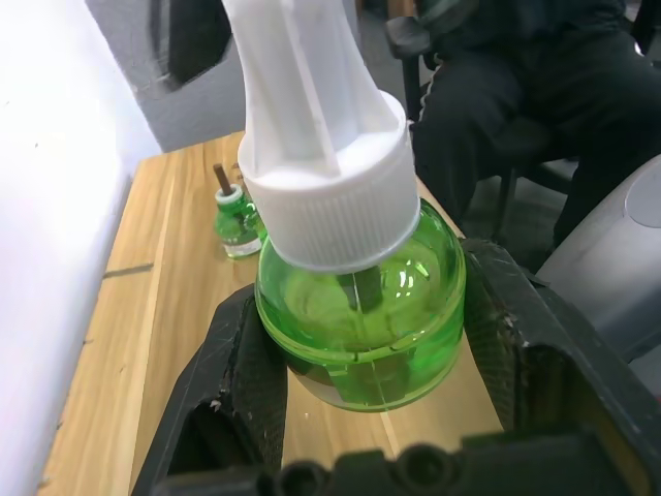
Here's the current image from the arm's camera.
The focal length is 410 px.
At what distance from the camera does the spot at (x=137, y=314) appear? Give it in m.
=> roughly 0.291 m
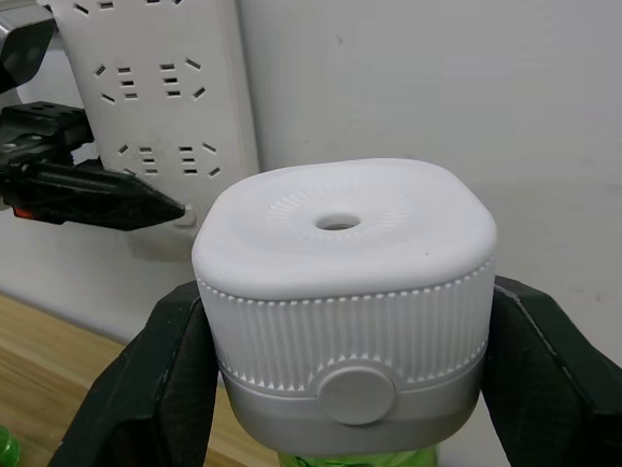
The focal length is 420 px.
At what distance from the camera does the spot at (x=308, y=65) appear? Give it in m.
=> roughly 0.230 m
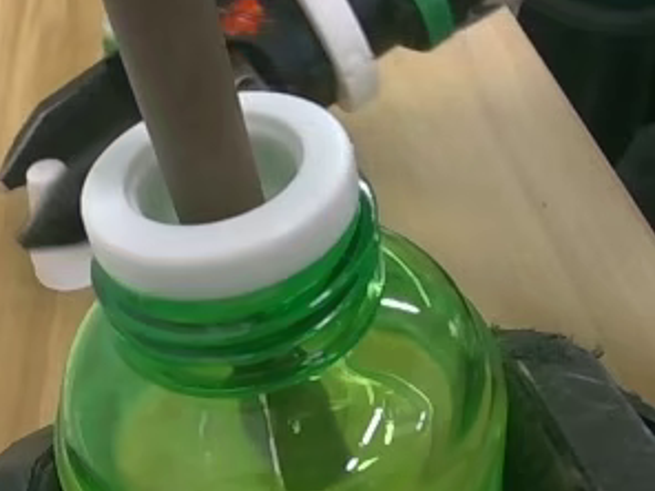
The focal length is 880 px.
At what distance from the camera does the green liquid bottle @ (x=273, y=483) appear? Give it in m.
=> roughly 0.071 m
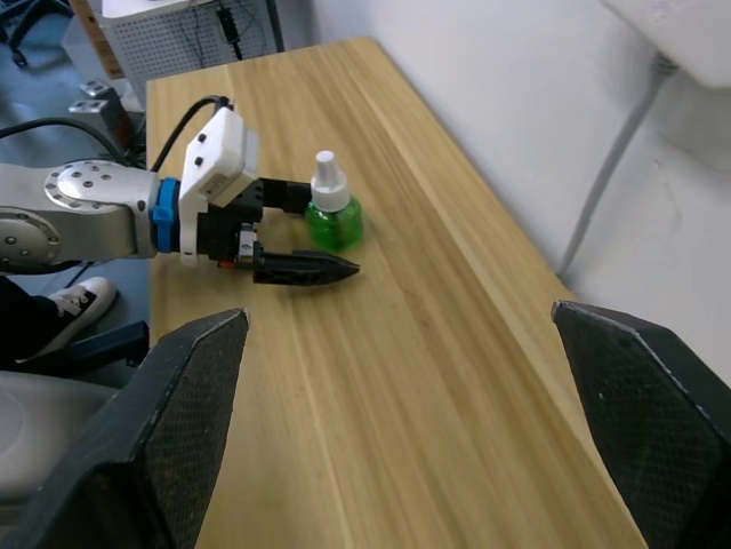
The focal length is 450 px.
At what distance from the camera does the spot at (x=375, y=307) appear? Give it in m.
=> roughly 0.313 m
